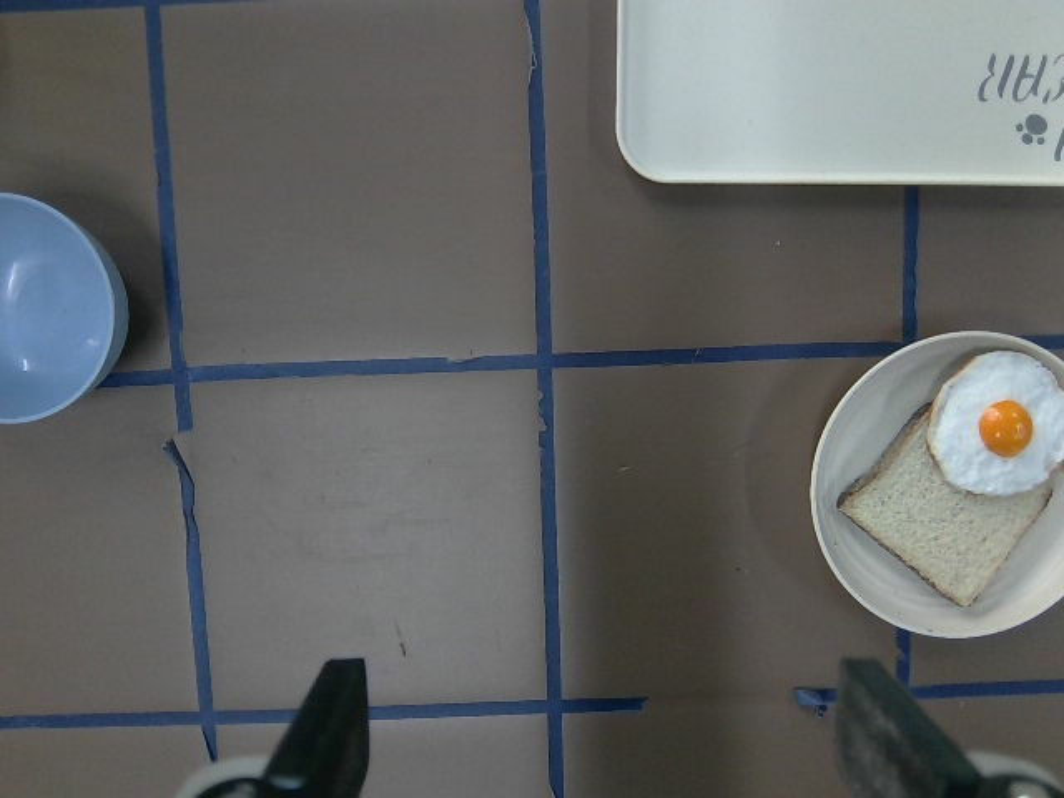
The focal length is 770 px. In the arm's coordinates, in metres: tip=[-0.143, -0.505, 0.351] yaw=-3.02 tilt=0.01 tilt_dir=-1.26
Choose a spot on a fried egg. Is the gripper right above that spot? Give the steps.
Fried egg: pixel (995, 433)
Spot straight below the gripper: (556, 437)
Gap right in the picture ≈ 0.274 m
Gap up in the picture ≈ 0.004 m
Picture right, in the arm's axes = (cos(yaw), sin(yaw)) = (cos(-3.02), sin(-3.02)) = (-0.993, -0.121)
Picture up, in the arm's axes = (-sin(yaw), cos(yaw)) = (0.121, -0.993)
Move = gap right · picture right + gap up · picture up = 0.274 · (-0.993, -0.121) + 0.004 · (0.121, -0.993) = (-0.272, -0.037) m
Target = tip + move = (-0.143, -0.505) + (-0.272, -0.037) = (-0.415, -0.542) m
Distance to move = √((-0.272)² + (-0.037)²) = 0.275 m
Lined up (within 0.02 m)? 0.275 ≥ 0.02, so no
